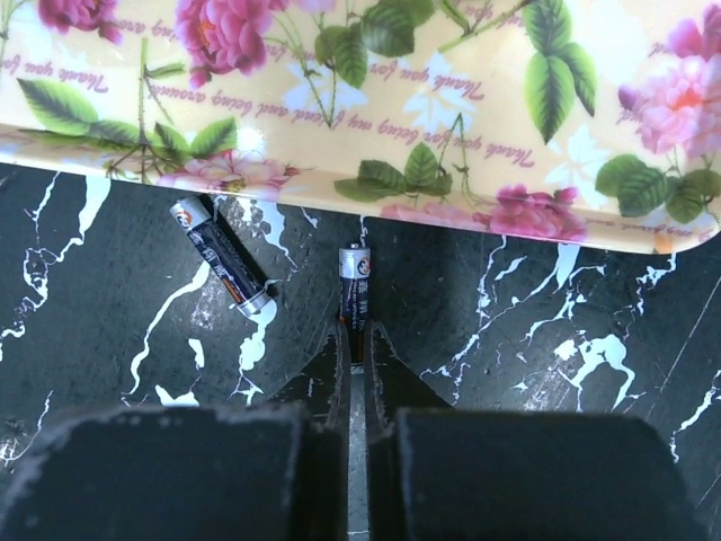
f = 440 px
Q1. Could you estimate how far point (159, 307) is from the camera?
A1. 153 millimetres

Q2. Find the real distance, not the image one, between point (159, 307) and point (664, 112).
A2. 175 millimetres

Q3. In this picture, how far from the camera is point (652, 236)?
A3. 131 millimetres

